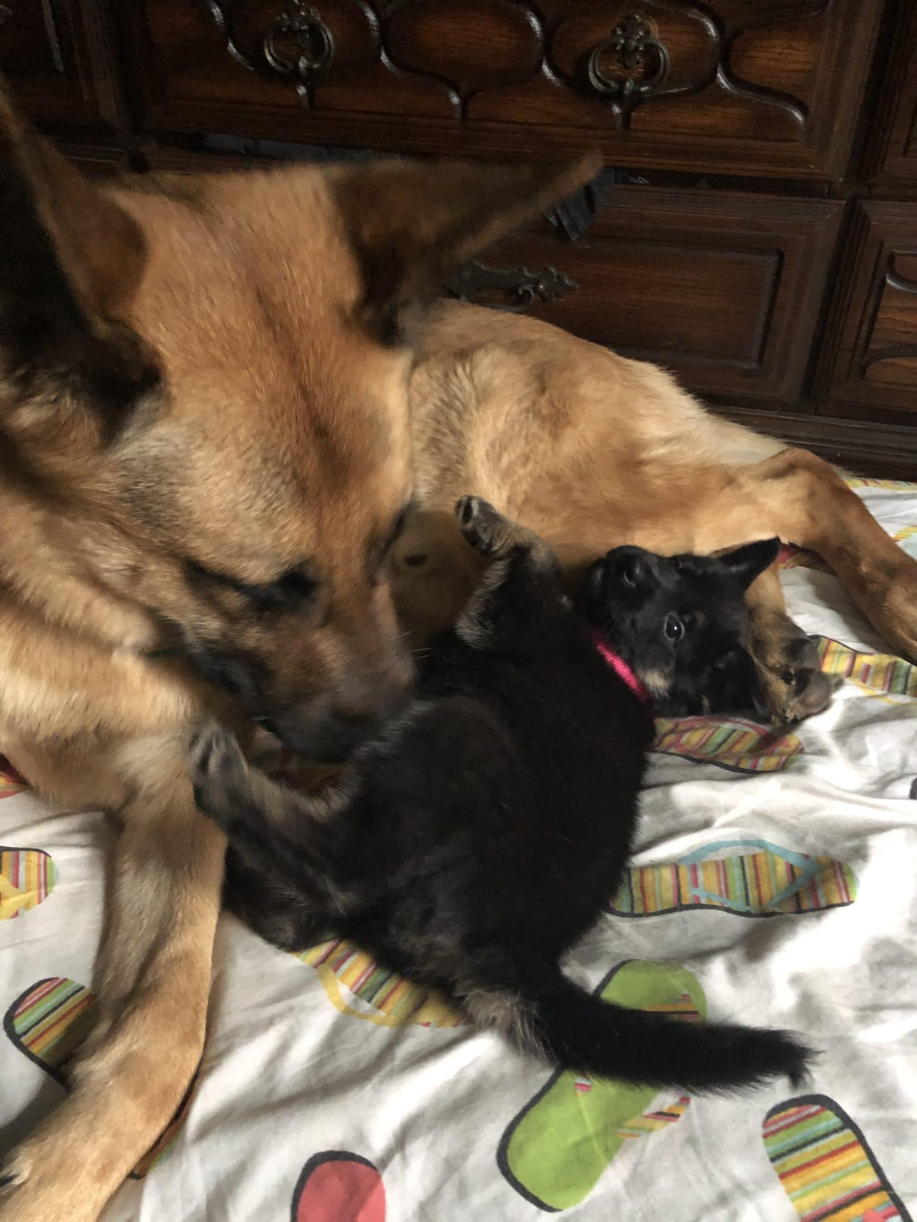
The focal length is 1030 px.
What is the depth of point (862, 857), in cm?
59.4
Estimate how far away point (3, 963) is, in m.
0.54
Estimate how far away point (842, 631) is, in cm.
80.8
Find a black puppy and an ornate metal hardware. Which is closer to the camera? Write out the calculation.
Black puppy: pixel (486, 830), depth: about 57.9 cm
Ornate metal hardware: pixel (511, 284), depth: about 101.2 cm
Depths: 57.9 < 101.2
Closer: black puppy
